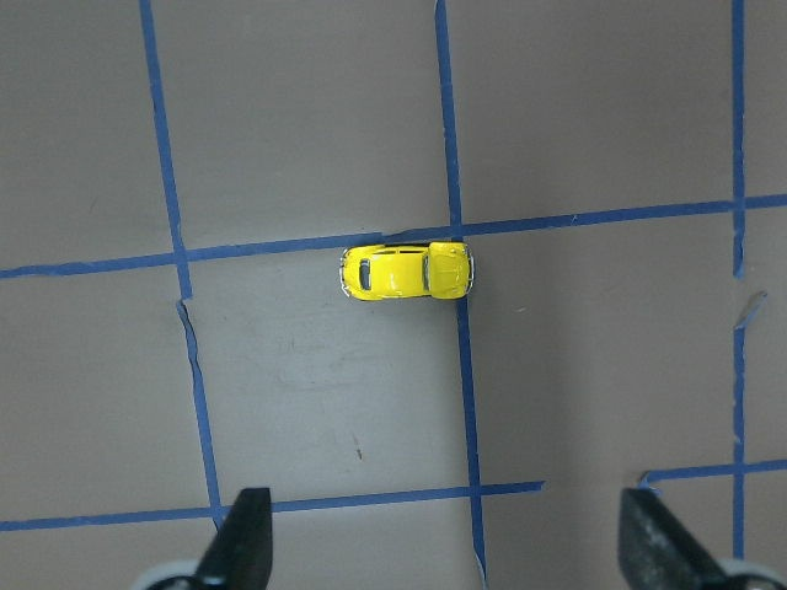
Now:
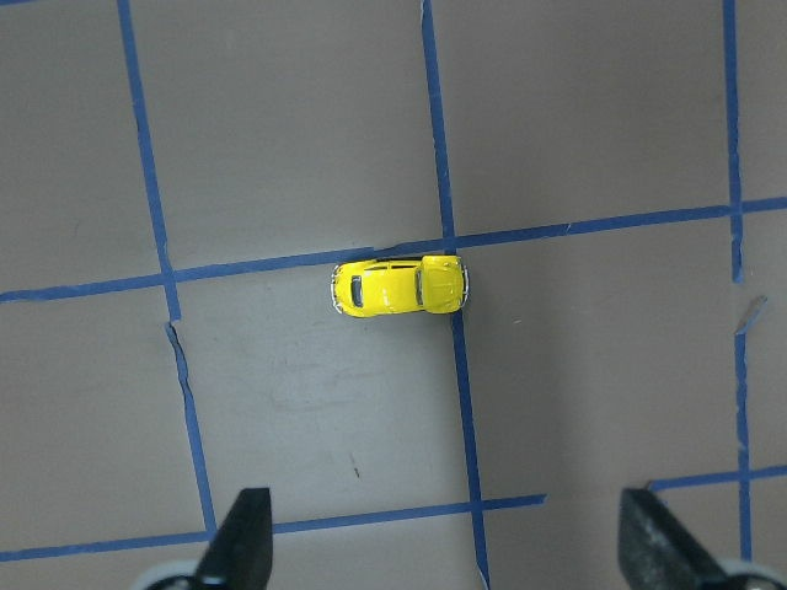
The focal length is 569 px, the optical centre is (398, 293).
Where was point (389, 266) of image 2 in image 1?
[397, 250]
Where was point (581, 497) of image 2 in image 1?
[578, 484]
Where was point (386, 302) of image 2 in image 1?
[393, 287]
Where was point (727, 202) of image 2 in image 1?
[730, 197]
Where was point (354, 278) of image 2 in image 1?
[363, 262]
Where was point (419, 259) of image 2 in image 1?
[427, 246]
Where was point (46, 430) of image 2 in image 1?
[57, 403]
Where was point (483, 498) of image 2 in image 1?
[482, 483]
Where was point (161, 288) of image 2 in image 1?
[173, 267]
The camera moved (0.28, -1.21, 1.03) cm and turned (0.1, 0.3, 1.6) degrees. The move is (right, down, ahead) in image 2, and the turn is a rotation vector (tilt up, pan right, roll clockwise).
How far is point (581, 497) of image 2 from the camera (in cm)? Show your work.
Match in image 1: (578, 484)
Lens distortion: small
Corrected for the turn = (578, 484) rotated by (-0.1, -0.3, -1.6) degrees = (580, 480)
Parallax in y = 480 - 497 = -17 px
Pixels from centre = 480 - 293 = 187 px
Depth = (focal length * move down - pixels from centre * move ahead) / parallax = (569 * (-1.21) - 187 * 1.03) / (-17) = (-688.49 - 192.61) / (-17) = -881.1 / (-17) = 51.8 cm
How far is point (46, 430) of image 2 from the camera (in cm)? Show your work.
Match in image 1: (57, 403)
Lens distortion: small
Corrected for the turn = (57, 403) rotated by (-0.1, -0.3, -1.6) degrees = (56, 414)
Parallax in y = 414 - 430 = -16 px
Pixels from centre = 414 - 293 = 121 px
Depth = (focal length * move down - pixels from centre * move ahead) / parallax = (569 * (-1.21) - 121 * 1.03) / (-16) = (-688.49 - 124.63) / (-16) = -813.12 / (-16) = 50.8 cm
